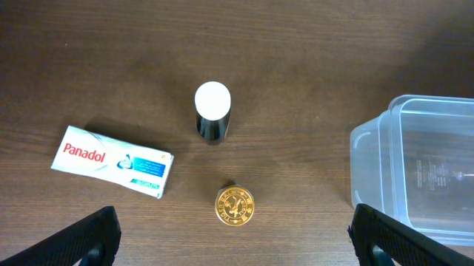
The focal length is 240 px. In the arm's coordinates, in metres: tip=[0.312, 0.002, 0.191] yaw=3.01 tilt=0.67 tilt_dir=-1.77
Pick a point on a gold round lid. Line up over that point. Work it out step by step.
Gold round lid: at (234, 200)
Going straight down, the gripper lands at: (227, 198)
Error right in the picture ≈ 0.007 m
Error up in the picture ≈ -0.002 m
Picture right, in the arm's axes = (cos(yaw), sin(yaw)) = (cos(3.01), sin(3.01)) = (-0.991, 0.131)
Picture up, in the arm's axes = (-sin(yaw), cos(yaw)) = (-0.131, -0.991)
Move = error right × picture right + error up × picture up = 0.007 × (-0.991, 0.131) + (-0.002) × (-0.131, -0.991) = (-0.007, 0.003) m
New position = tip + move = (0.312, 0.002) + (-0.007, 0.003) = (0.305, 0.005) m
Length of the move = √((-0.007)² + 0.003²) = 0.008 m
Lined up to begin with (within 0.02 m)? 0.008 < 0.02, so yes
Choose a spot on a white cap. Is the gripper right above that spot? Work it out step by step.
White cap: at (212, 94)
Going straight down, the gripper lands at: (227, 198)
Error right in the picture ≈ -0.015 m
Error up in the picture ≈ 0.087 m
Picture right, in the arm's axes = (cos(yaw), sin(yaw)) = (cos(3.01), sin(3.01)) = (-0.991, 0.131)
Picture up, in the arm's axes = (-sin(yaw), cos(yaw)) = (-0.131, -0.991)
Move = error right × picture right + error up × picture up = -0.015 × (-0.991, 0.131) + 0.087 × (-0.131, -0.991) = (0.003, -0.088) m
New position = tip + move = (0.312, 0.002) + (0.003, -0.088) = (0.315, -0.086) m
Length of the move = √(0.003² + (-0.088)²) = 0.088 m
Lined up (within 0.02 m)? 0.088 ≥ 0.02, so no
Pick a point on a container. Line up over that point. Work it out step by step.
Container: at (412, 145)
Going straight down, the gripper lands at: (227, 198)
Error right in the picture ≈ 0.249 m
Error up in the picture ≈ 0.068 m
Picture right, in the arm's axes = (cos(yaw), sin(yaw)) = (cos(3.01), sin(3.01)) = (-0.991, 0.131)
Picture up, in the arm's axes = (-sin(yaw), cos(yaw)) = (-0.131, -0.991)
Move = error right × picture right + error up × picture up = 0.249 × (-0.991, 0.131) + 0.068 × (-0.131, -0.991) = (-0.256, -0.035) m
New position = tip + move = (0.312, 0.002) + (-0.256, -0.035) = (0.056, -0.033) m
Length of the move = √((-0.256)² + (-0.035)²) = 0.258 m
Lined up to begin with (within 0.02 m)? 0.258 ≥ 0.02, so no
